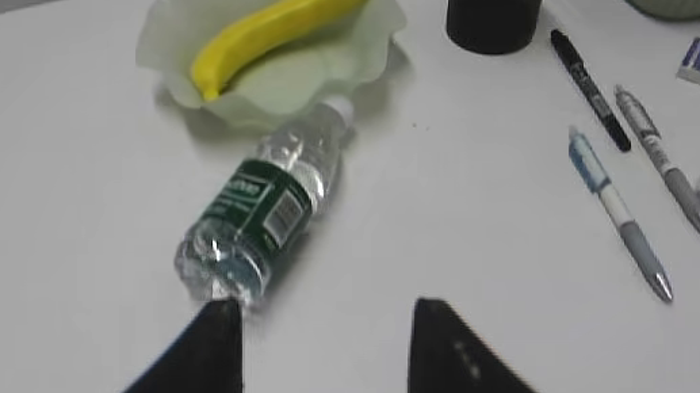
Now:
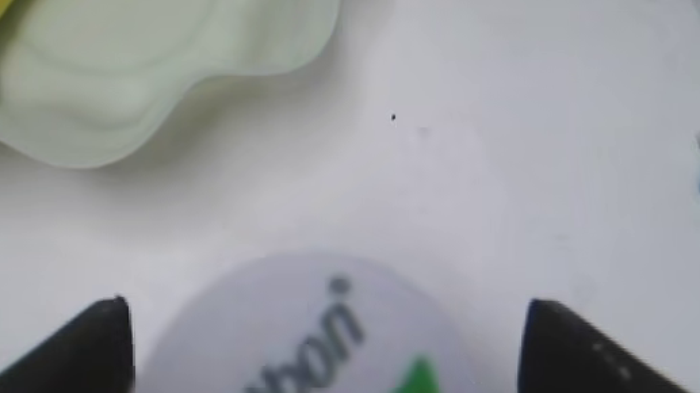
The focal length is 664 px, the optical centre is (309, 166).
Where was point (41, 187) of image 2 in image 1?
[244, 148]
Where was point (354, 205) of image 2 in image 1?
[393, 156]
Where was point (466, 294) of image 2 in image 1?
[447, 190]
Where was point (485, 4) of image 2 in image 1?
[461, 80]
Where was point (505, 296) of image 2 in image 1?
[467, 191]
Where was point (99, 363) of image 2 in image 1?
on the gripper
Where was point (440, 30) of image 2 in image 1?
[438, 90]
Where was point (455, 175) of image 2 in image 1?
[444, 145]
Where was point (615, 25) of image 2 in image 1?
[526, 88]
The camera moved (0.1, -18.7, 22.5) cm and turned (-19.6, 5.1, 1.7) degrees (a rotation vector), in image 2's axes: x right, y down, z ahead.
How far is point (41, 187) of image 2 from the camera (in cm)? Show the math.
Match in image 1: (244, 148)
Lens distortion: small
With the camera's turn undone = (244, 148) rotated by (19.6, -5.1, -1.7) degrees = (172, -90)
Disparity in y = -90 - 187 = -277 px
Pixels from centre = -90 - 166 = -256 px
Depth = (focal length · move down - pixels from centre · move ahead) / disparity = (664 · (-18.7) - (-256) · 22.5) / (-277) = (-12416.8 - (-5760)) / (-277) = -6656.8 / (-277) = 24.0 cm
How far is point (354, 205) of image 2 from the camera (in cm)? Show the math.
Match in image 1: (393, 156)
Lens distortion: small
With the camera's turn undone = (393, 156) rotated by (19.6, -5.1, -1.7) degrees = (333, -83)
Disparity in y = -83 - 205 = -288 px
Pixels from centre = -83 - 166 = -249 px
Depth = (focal length · move down - pixels from centre · move ahead) / disparity = (664 · (-18.7) - (-249) · 22.5) / (-288) = (-12416.8 - (-5602.5)) / (-288) = -6814.3 / (-288) = 23.7 cm
